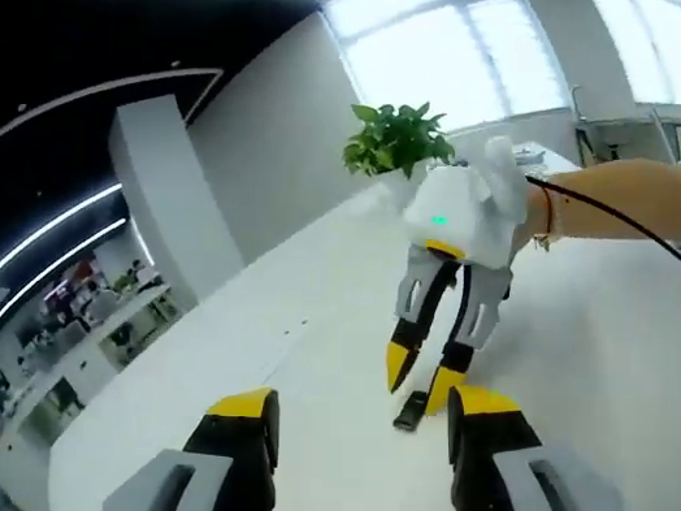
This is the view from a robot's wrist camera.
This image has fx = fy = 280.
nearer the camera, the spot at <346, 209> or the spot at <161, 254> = spot at <346, 209>
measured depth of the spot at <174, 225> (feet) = 8
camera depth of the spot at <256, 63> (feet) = 7
